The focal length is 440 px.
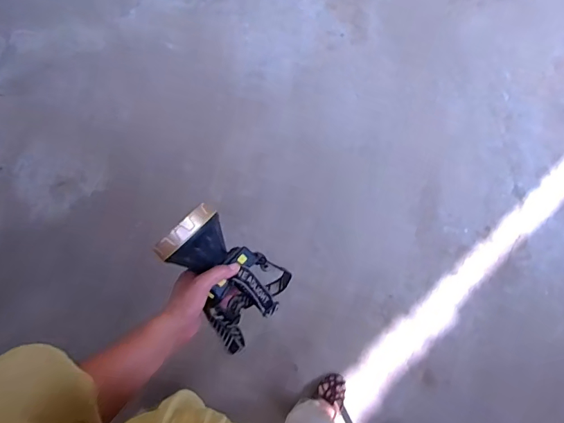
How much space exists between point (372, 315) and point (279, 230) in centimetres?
41.8

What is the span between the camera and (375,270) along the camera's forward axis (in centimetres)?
141.1

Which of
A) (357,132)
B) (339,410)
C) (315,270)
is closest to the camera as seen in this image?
(339,410)

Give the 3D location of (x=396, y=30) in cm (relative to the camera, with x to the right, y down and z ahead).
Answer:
(47.1, -74.4, 180.1)

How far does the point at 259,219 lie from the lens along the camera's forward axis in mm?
1563

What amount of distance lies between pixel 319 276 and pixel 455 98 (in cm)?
89.2

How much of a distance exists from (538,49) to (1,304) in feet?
7.215

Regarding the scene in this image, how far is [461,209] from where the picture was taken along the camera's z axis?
154.6 centimetres

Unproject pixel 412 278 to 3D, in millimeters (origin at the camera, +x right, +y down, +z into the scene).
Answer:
(430, 220, 1444)

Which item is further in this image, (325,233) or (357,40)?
(357,40)

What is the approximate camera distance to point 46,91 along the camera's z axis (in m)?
1.785

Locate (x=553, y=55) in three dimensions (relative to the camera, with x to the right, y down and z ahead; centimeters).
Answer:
(109.3, -62.5, 176.3)

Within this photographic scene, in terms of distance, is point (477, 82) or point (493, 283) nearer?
point (493, 283)

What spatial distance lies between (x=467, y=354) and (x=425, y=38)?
1205 mm

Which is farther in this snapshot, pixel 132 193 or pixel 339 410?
pixel 132 193

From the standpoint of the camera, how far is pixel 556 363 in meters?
1.334

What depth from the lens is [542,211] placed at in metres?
1.565

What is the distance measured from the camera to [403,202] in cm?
152.1

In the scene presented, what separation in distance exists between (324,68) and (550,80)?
88.3cm

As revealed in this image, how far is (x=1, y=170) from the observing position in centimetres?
158.8

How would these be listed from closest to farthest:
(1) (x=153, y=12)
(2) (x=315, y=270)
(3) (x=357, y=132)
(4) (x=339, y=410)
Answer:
1. (4) (x=339, y=410)
2. (2) (x=315, y=270)
3. (3) (x=357, y=132)
4. (1) (x=153, y=12)

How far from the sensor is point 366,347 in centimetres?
139.1

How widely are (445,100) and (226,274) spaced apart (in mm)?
1399
